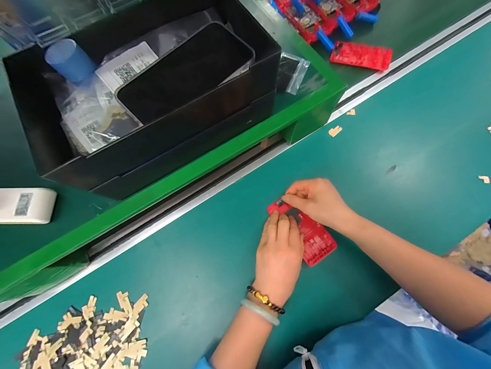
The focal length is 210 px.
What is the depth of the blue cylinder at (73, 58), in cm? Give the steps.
Opposite edges: (54, 43), (89, 78)
Actual size ≈ 5.7 cm
Size in the image = √((89 − 54)² + (78 − 43)²) = 49 px
Depth = focal length × actual size / size in the image = 210 × 5.7 / 49 = 24.4 cm
